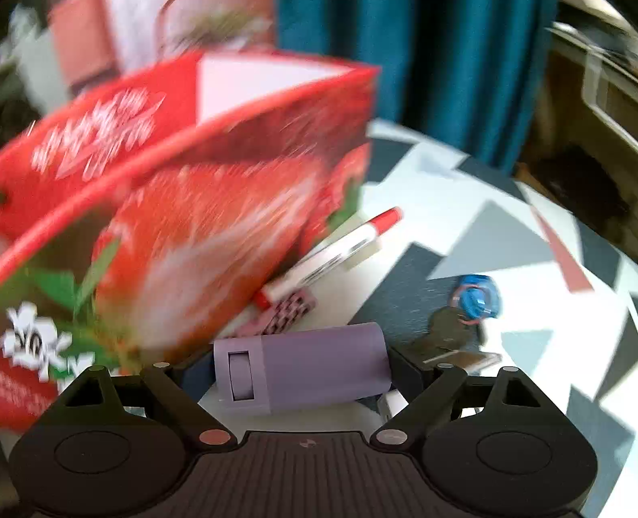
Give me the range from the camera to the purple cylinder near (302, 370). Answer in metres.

Approximately 0.113 m.

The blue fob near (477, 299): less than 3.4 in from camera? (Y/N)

N.

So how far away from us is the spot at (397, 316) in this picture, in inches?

Approximately 8.1 in.

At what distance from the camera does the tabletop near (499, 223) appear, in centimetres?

Approximately 28.7 cm.

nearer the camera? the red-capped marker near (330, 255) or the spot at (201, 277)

The spot at (201, 277).

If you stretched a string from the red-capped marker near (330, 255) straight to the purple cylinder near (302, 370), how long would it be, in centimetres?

Approximately 12.1 cm.

